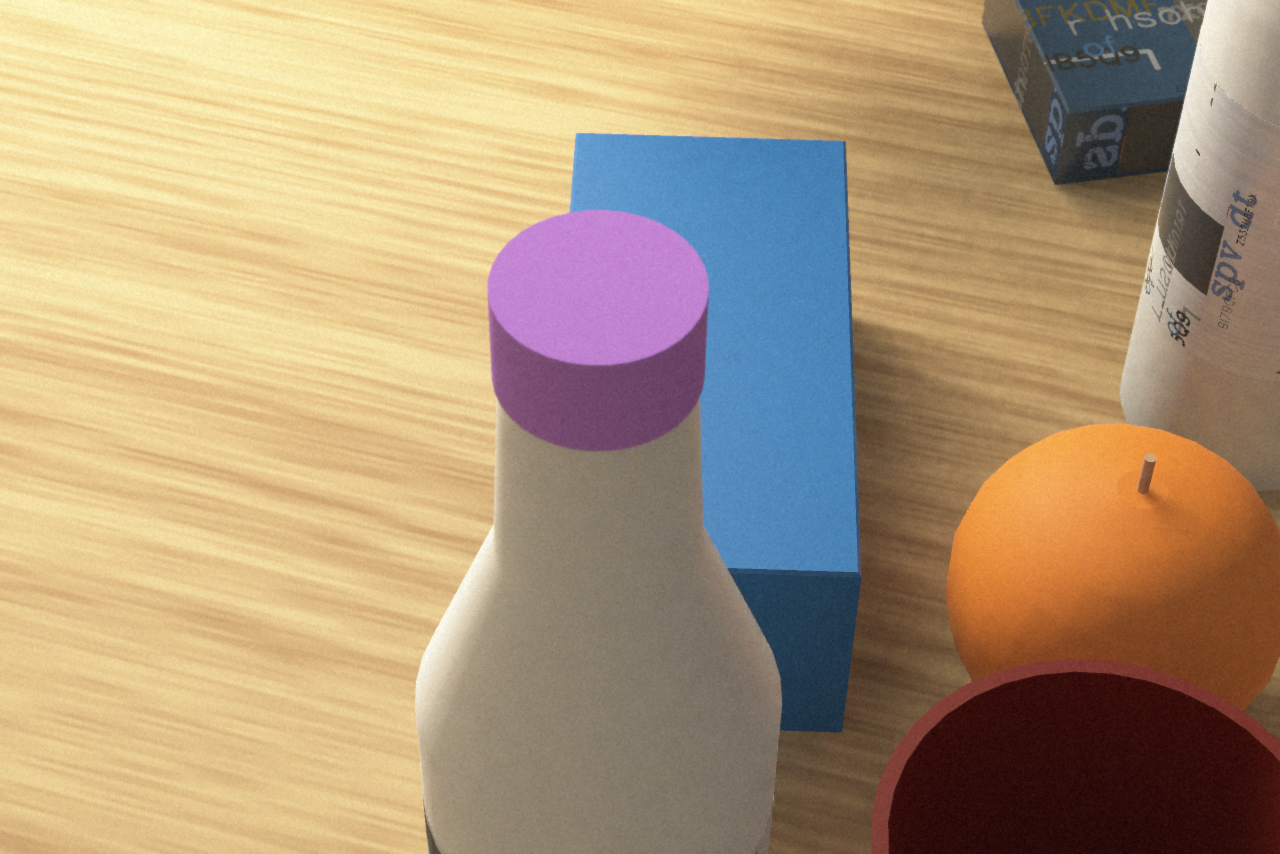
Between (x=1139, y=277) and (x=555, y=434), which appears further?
(x=1139, y=277)

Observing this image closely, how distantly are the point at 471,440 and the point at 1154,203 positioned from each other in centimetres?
20.8

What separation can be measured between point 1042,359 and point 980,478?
46 mm

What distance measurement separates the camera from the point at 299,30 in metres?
0.732

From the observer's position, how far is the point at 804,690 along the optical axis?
550 mm

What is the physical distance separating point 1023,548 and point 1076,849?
2.64 inches

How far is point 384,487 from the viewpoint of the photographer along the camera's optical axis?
0.611 meters

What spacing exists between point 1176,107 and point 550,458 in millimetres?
385

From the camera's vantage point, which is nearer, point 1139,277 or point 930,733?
point 930,733

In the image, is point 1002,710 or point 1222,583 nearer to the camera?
point 1002,710

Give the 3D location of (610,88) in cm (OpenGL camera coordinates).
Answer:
(-0.9, 9.9, -71.6)

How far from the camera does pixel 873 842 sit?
1.417 feet

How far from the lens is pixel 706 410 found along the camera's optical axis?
55.1cm

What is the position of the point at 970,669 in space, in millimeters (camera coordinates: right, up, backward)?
(73, -54, -541)

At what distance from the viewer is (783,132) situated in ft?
2.309

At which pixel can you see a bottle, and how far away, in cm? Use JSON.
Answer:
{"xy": [598, 578], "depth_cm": 35.3}

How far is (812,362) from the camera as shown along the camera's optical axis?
561mm

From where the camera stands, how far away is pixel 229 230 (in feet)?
2.210
